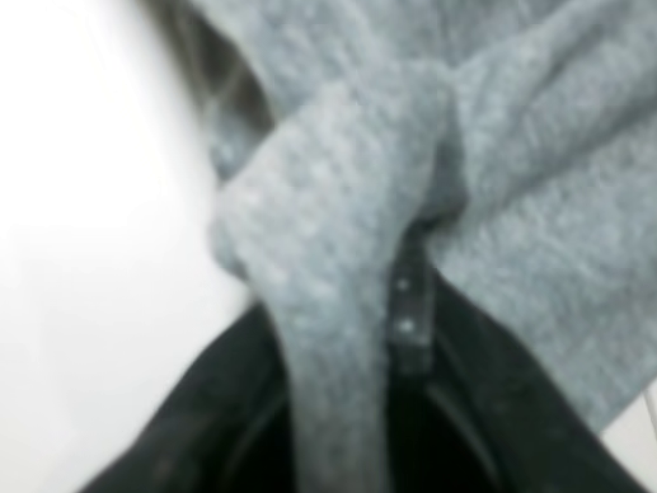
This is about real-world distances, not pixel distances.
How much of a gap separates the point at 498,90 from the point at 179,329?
0.079 meters

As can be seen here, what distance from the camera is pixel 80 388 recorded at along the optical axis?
0.137 metres

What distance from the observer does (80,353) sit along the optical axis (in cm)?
13.8

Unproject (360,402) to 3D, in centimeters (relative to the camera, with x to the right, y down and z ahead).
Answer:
(0.4, 2.0, 8.8)

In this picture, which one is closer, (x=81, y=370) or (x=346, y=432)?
(x=346, y=432)

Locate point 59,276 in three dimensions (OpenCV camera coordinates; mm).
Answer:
(-52, 6, 138)

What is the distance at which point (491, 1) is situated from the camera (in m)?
0.142

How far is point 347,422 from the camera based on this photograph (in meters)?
0.087

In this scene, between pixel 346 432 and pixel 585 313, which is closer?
pixel 346 432

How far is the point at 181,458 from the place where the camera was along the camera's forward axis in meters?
0.072

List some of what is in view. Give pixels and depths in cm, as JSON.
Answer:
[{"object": "grey knit fabric", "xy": [329, 370], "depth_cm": 8.6}]

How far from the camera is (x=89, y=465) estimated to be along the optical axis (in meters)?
0.137

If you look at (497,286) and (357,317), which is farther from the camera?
(497,286)

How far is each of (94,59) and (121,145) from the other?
0.056ft

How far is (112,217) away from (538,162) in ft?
0.281

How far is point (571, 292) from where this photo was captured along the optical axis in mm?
139

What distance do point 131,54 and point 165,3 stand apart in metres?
0.012

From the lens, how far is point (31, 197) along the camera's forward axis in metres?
0.138
